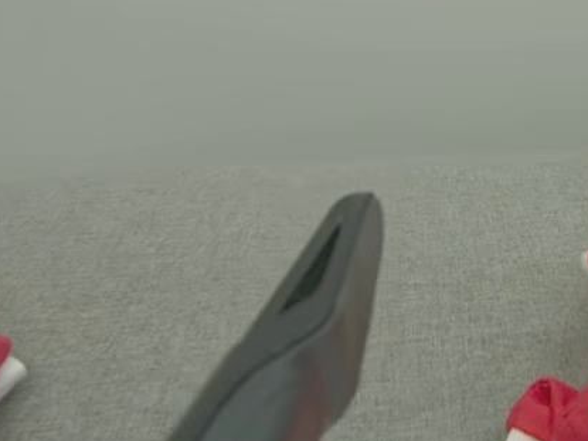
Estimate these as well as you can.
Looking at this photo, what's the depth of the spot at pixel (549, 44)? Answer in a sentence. That's 23.8 in.
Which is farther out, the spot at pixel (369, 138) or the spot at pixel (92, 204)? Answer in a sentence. The more distant is the spot at pixel (369, 138).
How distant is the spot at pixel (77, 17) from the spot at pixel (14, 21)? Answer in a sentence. I'd say 2.0 in.
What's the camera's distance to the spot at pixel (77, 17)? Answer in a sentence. The depth is 26.3 in.
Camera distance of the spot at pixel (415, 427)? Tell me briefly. Close to 8.0 in.
